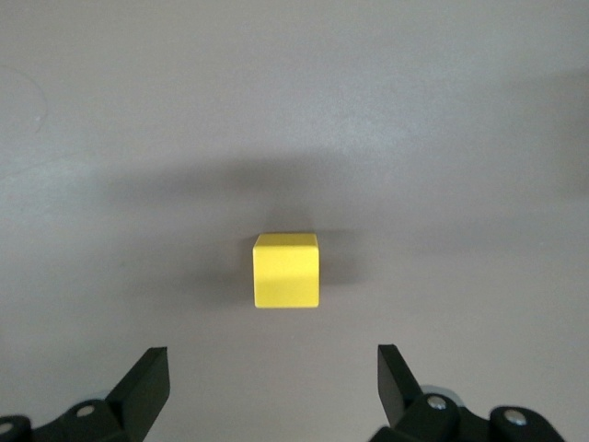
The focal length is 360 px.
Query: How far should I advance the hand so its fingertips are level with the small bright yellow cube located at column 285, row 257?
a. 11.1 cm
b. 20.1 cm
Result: a
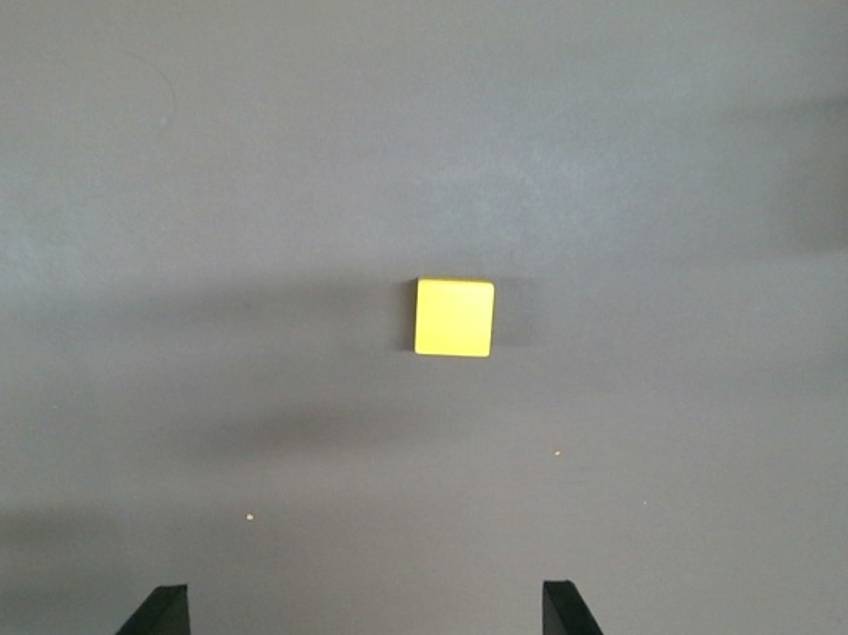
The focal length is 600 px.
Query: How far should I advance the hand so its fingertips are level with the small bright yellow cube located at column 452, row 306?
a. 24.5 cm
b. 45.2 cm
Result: a
